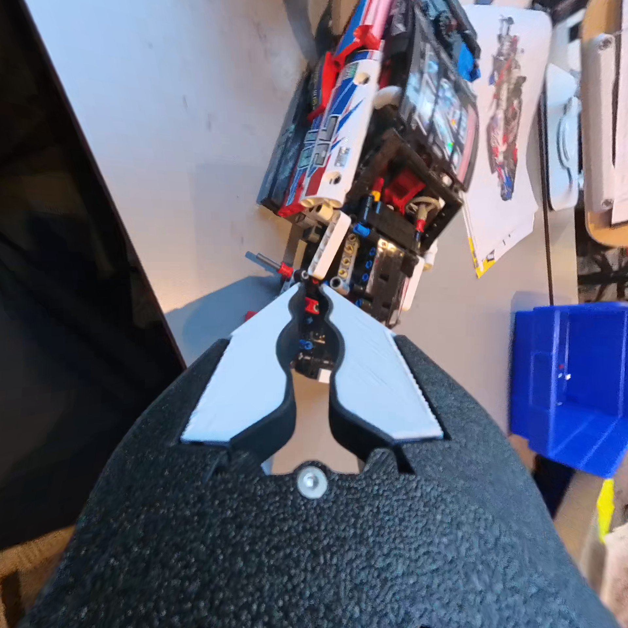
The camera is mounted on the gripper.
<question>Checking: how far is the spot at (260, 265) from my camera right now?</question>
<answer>168 mm.</answer>
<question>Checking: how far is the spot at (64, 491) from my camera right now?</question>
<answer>183 mm.</answer>
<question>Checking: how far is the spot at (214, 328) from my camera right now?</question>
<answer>154 mm.</answer>
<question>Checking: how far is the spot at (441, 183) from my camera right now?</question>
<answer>158 mm.</answer>
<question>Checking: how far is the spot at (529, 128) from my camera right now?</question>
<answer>364 mm.</answer>
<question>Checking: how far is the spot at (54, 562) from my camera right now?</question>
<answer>626 mm.</answer>
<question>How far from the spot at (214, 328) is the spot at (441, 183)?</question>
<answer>160 mm.</answer>
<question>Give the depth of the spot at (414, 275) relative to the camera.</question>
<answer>183 mm.</answer>
